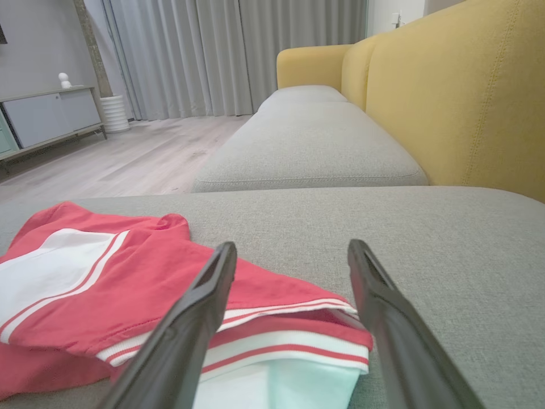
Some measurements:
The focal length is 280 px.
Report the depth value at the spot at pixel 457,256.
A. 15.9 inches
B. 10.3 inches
B
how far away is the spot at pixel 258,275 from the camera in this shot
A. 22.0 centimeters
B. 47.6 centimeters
A
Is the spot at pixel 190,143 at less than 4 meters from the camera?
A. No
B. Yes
B
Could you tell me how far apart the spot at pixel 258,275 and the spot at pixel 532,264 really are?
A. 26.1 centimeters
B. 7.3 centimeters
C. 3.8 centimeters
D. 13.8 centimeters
A
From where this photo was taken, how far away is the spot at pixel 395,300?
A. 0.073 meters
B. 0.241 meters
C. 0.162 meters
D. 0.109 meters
A
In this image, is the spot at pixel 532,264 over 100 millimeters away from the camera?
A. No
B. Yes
B
